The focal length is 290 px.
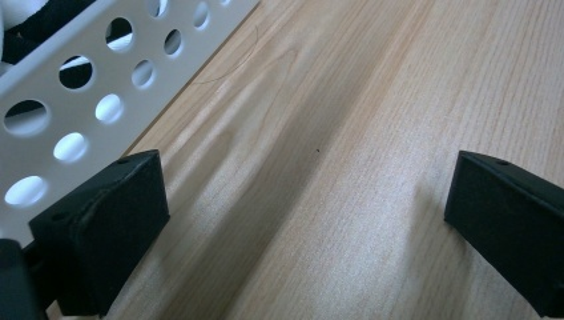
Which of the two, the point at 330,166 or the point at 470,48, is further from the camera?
the point at 470,48

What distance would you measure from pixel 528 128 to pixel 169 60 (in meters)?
0.144

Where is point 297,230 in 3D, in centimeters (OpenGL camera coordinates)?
(0.5, -2.4, -9.9)

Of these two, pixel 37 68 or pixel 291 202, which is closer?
pixel 37 68

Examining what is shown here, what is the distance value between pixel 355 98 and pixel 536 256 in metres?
0.078

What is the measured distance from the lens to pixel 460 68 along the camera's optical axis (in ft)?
0.414

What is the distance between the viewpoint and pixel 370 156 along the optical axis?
109 millimetres

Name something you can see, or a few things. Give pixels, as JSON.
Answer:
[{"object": "basket wall", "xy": [80, 74]}]

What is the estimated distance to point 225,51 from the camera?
130 mm

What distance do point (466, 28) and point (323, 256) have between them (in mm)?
125

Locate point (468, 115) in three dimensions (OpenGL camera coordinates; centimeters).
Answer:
(7.6, 1.8, -11.7)

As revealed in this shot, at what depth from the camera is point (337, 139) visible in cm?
11.2

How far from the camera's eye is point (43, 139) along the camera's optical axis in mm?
82

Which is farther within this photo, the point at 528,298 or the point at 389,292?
the point at 389,292

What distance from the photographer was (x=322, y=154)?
0.361ft

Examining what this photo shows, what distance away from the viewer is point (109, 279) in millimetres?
63

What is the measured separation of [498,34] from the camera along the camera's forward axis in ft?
0.439

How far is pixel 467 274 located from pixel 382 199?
0.115ft
